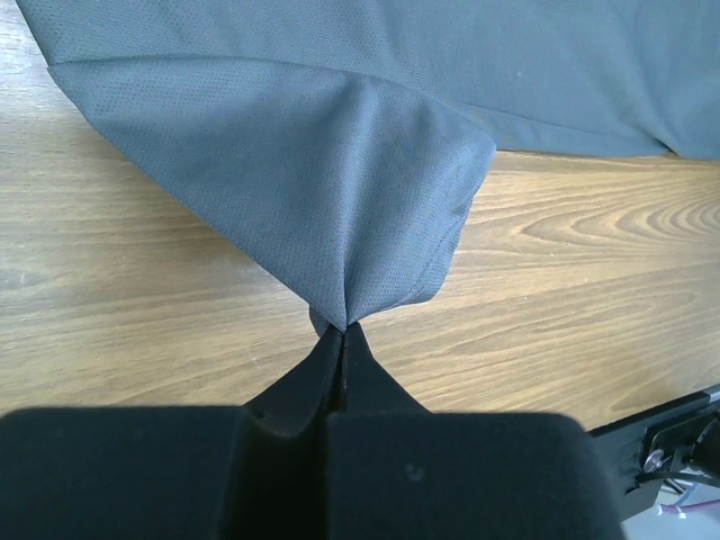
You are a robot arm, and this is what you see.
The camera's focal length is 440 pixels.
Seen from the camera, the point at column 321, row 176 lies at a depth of 16.5 centimeters.
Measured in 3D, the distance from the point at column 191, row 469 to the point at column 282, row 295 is 18.7 centimeters.
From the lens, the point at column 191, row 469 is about 3.0 centimeters away.
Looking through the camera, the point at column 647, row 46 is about 27.2 centimeters away.
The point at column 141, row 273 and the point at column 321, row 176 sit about 8.7 centimeters from each other.
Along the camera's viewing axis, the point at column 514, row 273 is 28.1 centimeters out.
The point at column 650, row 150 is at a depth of 30.1 centimeters.
